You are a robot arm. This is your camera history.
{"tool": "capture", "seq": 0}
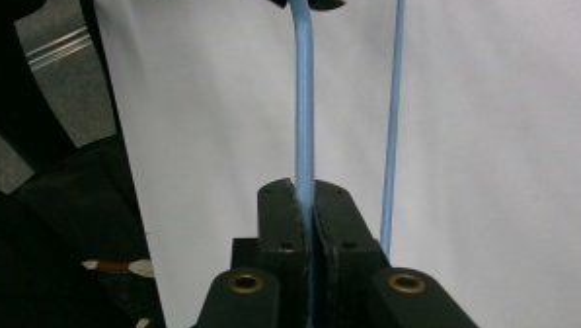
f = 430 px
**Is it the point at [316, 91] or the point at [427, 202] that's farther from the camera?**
point at [316, 91]

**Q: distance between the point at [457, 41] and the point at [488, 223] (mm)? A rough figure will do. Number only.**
117

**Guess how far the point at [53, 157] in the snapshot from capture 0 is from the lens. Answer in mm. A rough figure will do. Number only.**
514

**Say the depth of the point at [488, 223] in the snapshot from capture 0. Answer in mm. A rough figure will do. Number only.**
210

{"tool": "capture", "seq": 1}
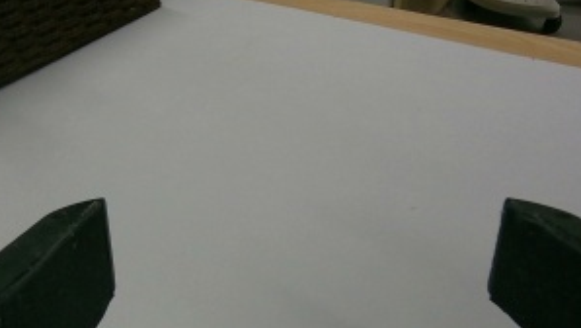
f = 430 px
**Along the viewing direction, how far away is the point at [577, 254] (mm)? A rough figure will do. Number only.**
73

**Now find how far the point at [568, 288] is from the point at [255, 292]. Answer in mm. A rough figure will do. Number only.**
167

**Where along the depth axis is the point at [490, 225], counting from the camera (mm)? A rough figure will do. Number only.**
249

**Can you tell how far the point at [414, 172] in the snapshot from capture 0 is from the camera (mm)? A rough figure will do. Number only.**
229

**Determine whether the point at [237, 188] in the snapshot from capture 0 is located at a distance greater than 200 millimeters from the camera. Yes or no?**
Yes.

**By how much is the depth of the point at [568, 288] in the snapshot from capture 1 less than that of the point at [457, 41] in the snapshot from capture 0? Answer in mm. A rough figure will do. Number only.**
191

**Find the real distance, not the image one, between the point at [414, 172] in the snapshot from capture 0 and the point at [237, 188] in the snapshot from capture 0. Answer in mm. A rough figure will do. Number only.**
97

